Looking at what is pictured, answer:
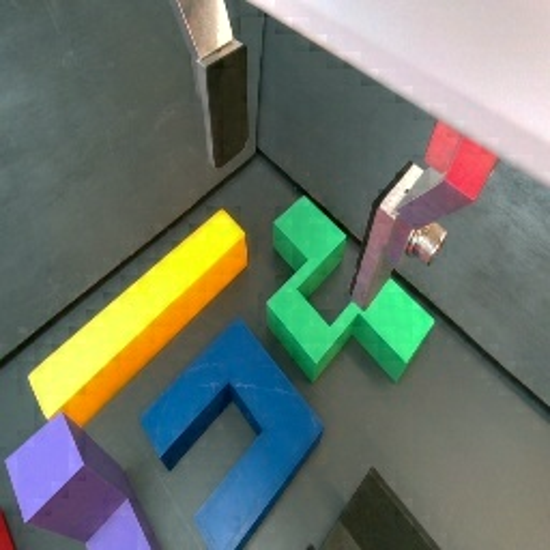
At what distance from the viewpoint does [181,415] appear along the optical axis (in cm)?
25.5

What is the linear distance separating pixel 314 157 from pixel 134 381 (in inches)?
10.17

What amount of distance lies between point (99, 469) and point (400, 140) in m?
0.312

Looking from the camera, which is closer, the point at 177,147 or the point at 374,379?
the point at 374,379

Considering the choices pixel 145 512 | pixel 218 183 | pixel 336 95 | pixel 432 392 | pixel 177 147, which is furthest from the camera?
pixel 218 183

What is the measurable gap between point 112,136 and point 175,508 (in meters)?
0.270

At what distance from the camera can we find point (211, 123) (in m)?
0.131

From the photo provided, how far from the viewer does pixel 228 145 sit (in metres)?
0.140

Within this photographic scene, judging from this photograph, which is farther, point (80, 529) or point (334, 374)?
point (334, 374)

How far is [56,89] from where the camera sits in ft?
1.027

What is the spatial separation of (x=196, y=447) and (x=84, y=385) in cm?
9.5

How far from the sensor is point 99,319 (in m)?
0.285

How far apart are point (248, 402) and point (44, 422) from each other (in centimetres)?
17.7

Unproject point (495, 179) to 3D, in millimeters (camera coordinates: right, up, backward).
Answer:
(191, 62, -281)

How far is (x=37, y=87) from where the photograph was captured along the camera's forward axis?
305 millimetres

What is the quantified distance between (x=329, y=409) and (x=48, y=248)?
28.3cm

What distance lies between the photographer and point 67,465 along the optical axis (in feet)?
0.567

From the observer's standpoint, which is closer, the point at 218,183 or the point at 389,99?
the point at 389,99

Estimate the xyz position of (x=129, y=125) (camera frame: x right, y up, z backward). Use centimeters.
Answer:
(-14.5, 11.9, -35.0)

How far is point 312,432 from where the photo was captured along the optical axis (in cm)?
24.9

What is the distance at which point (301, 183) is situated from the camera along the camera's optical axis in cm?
40.4

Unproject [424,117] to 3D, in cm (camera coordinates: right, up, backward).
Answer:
(13.7, 10.6, -29.4)

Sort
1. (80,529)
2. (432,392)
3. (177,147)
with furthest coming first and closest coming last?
1. (177,147)
2. (432,392)
3. (80,529)
